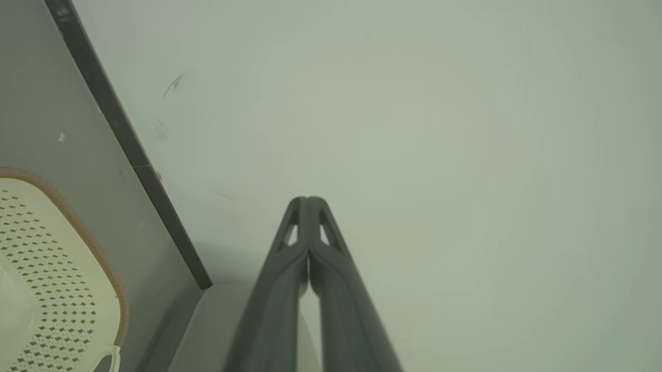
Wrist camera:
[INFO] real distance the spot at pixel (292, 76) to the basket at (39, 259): 45.5 cm
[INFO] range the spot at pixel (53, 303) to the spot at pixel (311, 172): 46.2 cm
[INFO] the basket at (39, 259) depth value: 38.2 cm
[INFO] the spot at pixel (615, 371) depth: 93.0 cm
